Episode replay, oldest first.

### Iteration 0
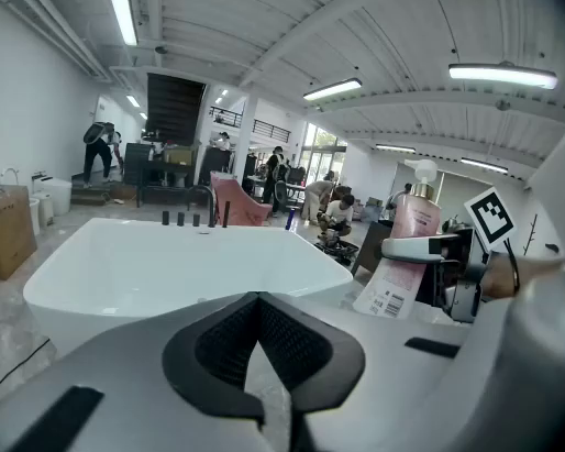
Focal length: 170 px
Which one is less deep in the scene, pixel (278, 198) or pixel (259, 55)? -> pixel (259, 55)
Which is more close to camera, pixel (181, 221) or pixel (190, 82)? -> pixel (181, 221)

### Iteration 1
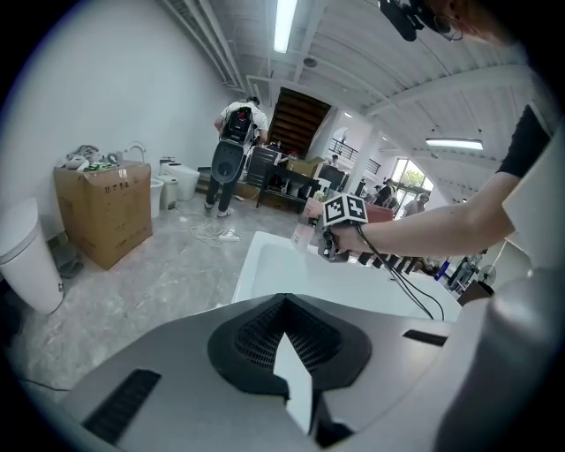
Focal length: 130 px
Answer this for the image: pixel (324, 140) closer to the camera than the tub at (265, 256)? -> no
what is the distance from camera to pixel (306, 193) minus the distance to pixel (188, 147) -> 3.8 ft
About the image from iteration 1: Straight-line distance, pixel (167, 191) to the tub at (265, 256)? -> 5.6 ft
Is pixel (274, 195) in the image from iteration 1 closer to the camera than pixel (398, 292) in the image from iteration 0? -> no
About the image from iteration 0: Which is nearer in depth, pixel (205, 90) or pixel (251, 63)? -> pixel (251, 63)
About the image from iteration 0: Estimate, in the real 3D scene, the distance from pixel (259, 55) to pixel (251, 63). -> 1.0 ft
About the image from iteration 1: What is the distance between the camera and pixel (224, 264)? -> 3.5 ft
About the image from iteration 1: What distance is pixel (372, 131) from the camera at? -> 7.9 ft
